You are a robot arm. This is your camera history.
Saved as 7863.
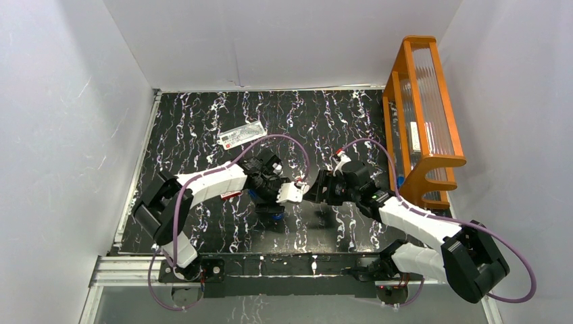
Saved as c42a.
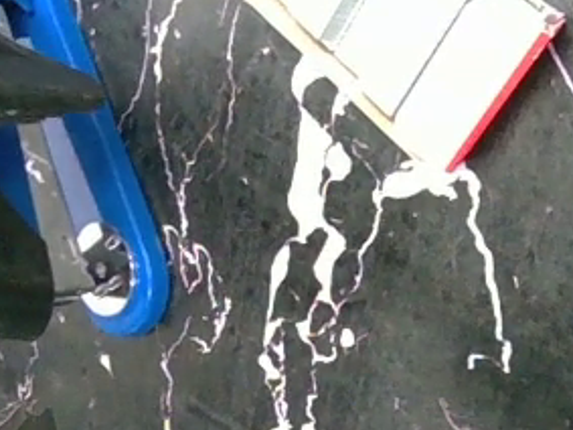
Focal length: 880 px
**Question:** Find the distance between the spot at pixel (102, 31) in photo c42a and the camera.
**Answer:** 270 millimeters

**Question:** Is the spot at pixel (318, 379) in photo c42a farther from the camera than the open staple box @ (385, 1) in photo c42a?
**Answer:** yes

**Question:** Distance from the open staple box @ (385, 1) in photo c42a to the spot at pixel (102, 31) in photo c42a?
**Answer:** 110 millimeters

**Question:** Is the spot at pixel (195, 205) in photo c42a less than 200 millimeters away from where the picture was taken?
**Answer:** no

